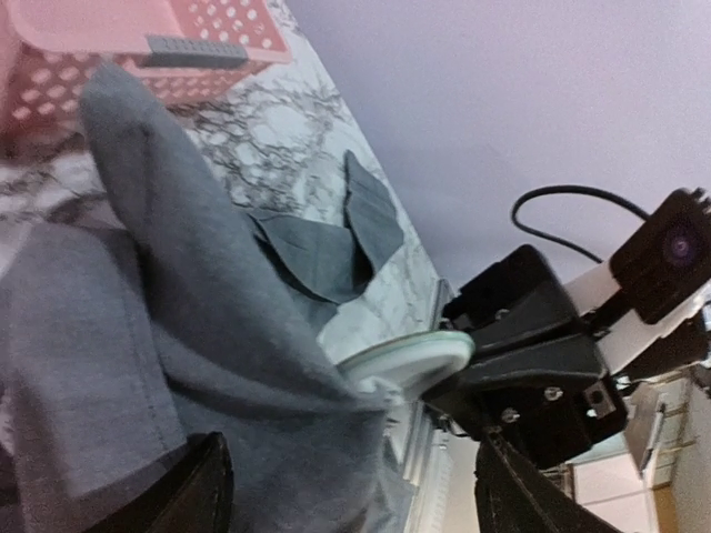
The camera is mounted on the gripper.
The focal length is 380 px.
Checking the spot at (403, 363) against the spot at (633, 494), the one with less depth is the spot at (403, 363).
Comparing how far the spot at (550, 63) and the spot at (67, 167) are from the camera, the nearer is the spot at (67, 167).
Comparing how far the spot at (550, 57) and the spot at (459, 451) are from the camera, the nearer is the spot at (550, 57).
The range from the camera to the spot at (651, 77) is 0.43 m.
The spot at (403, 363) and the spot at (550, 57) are 0.59 m apart.
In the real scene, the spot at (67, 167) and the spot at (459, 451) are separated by 0.63 m, point to point.
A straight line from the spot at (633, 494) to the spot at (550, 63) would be 3.80 m long.
